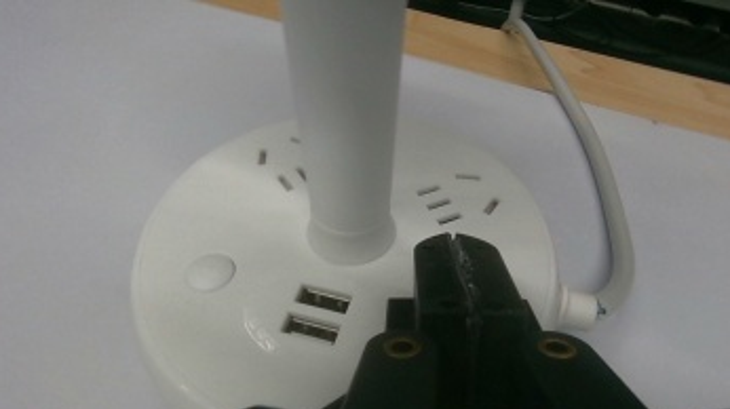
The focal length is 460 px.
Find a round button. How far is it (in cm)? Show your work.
Location: (212, 273)
Edges: (186, 271), (235, 271)
Size in pixels = 235 − 186 = 49 px
Actual size ≈ 1.2 cm
Distance from the camera = focal length × actual size ÷ size in pixels = 460 × 1.2 ÷ 49 = 11.3 cm
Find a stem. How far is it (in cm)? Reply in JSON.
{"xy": [340, 127], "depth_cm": 9.2}
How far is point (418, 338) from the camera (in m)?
0.073
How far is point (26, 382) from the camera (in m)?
0.126
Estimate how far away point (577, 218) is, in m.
0.181
